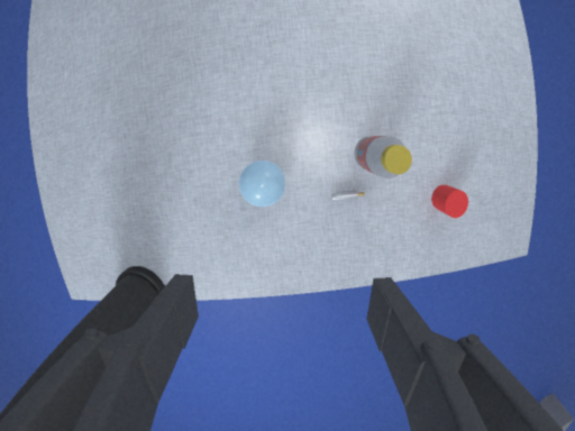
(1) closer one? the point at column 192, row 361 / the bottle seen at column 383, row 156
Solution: bottle seen at column 383, row 156
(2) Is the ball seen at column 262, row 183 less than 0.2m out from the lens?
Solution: No
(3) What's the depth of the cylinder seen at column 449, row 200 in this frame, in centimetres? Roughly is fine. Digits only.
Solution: 34
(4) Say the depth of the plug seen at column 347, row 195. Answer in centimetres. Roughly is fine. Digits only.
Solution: 37
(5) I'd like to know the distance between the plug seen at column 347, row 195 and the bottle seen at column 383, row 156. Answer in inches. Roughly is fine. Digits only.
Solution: 4
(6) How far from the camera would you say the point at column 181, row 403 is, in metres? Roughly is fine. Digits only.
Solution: 1.40
